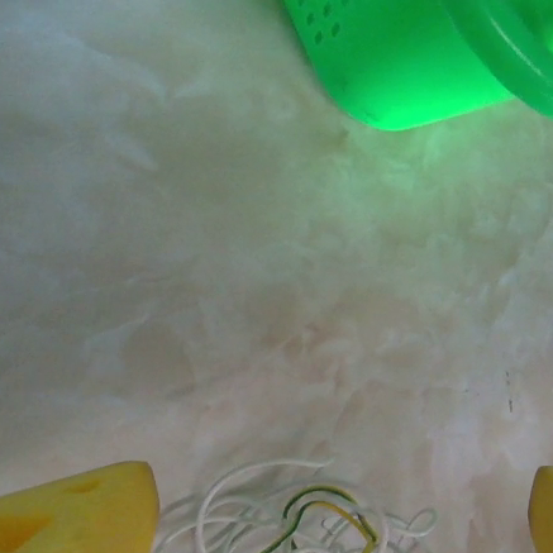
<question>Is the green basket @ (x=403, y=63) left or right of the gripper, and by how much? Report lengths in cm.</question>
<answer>Right: 1.9 centimetres</answer>
